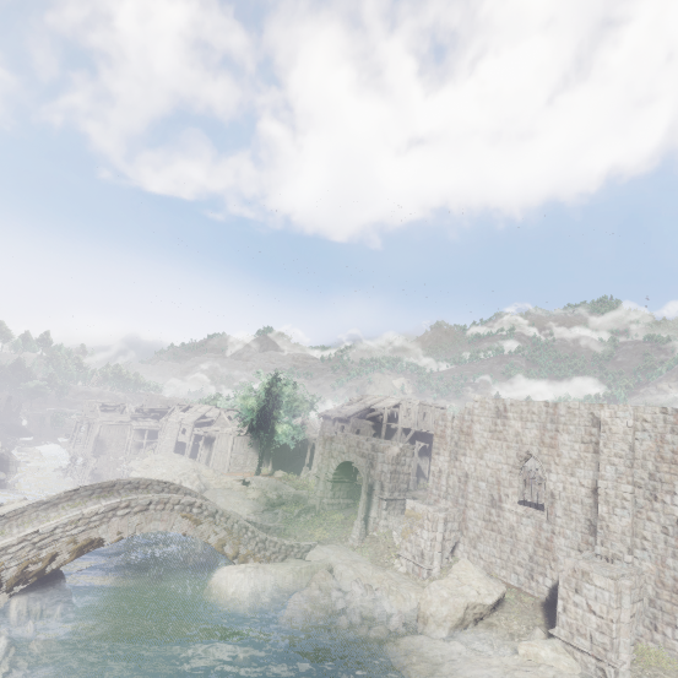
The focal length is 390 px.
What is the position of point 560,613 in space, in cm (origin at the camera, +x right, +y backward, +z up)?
(901, -1534, -1130)

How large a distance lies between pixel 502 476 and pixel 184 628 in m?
17.3

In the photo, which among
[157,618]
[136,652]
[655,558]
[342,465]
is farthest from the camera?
[342,465]

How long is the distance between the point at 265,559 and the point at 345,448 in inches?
424

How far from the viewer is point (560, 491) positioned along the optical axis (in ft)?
63.0

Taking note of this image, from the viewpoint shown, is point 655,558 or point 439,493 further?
point 439,493

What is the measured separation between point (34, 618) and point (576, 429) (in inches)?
979

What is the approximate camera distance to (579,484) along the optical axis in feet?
61.2

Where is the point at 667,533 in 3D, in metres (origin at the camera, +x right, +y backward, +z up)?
(13.59, -15.67, -8.21)

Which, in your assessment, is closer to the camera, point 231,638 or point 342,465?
point 231,638

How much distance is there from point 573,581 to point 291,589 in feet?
43.7

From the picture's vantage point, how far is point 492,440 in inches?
892

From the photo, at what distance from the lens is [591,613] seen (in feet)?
47.7

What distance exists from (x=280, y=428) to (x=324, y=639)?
32382mm

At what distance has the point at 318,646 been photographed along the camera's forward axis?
15.9 m

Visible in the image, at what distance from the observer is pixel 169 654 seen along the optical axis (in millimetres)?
14834

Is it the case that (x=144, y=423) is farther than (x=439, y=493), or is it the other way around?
(x=144, y=423)

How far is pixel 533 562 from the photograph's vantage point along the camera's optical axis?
1922 cm

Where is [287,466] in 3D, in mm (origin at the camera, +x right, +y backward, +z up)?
(-7124, -53889, -18232)

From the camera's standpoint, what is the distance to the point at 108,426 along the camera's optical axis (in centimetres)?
7046

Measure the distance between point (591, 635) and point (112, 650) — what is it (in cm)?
1826

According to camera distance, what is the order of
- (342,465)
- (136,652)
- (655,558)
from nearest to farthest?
(136,652) < (655,558) < (342,465)

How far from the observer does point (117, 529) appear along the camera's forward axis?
56.5ft
